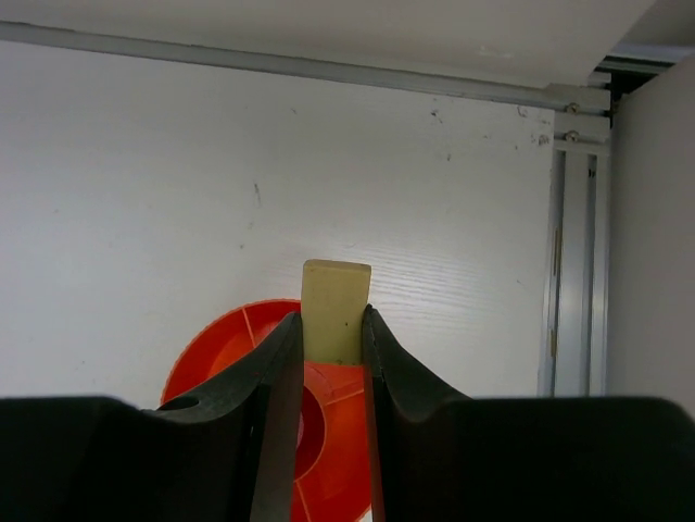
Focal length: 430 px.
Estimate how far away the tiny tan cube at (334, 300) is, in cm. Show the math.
True size ≈ 3.4 cm
Edges: (328, 363), (338, 261)
Apparent size = √((338 − 328)² + (363 − 261)²) = 102 px
Depth = focal length × true size ÷ apparent size = 430 × 3.4 ÷ 102 = 14.3 cm
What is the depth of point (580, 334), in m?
0.373
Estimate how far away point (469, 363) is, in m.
0.356
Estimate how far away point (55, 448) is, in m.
0.032
